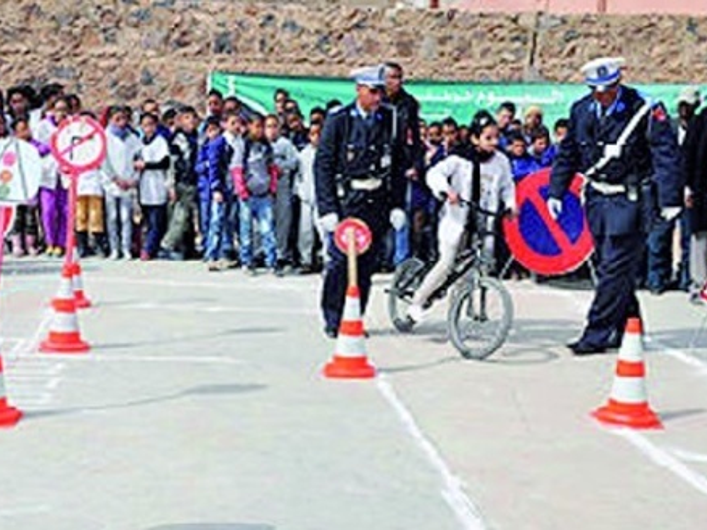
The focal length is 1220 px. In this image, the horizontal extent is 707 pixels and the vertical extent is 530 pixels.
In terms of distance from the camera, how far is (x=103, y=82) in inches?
740

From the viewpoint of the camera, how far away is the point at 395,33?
19.3 metres

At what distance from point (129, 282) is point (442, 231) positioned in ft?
14.2

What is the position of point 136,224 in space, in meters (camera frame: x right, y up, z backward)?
(-2.76, 0.51, -15.40)

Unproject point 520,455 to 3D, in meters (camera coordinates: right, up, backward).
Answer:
(0.92, -1.04, -6.73)

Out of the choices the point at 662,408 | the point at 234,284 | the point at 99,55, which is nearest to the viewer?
the point at 662,408

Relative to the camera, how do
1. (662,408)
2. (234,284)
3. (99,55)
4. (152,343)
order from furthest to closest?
(99,55)
(234,284)
(152,343)
(662,408)

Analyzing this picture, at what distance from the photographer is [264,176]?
14.1 meters

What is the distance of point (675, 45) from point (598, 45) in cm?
122

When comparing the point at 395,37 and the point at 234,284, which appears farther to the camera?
the point at 395,37

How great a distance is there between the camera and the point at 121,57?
1881 centimetres

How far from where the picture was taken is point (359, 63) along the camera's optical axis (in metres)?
19.1

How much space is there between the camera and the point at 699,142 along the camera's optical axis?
41.7 ft

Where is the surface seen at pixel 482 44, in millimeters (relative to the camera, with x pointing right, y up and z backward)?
(2039, 3497, -19407)

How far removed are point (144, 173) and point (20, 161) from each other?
727 cm

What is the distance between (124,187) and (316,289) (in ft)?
10.6

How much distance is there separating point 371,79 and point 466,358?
93.4 inches

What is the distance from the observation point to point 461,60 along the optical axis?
1938 centimetres

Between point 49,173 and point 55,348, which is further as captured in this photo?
point 49,173

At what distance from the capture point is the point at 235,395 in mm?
7828

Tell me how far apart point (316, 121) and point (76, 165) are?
452cm

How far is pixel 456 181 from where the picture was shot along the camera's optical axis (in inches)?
401

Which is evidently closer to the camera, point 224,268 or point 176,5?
point 224,268
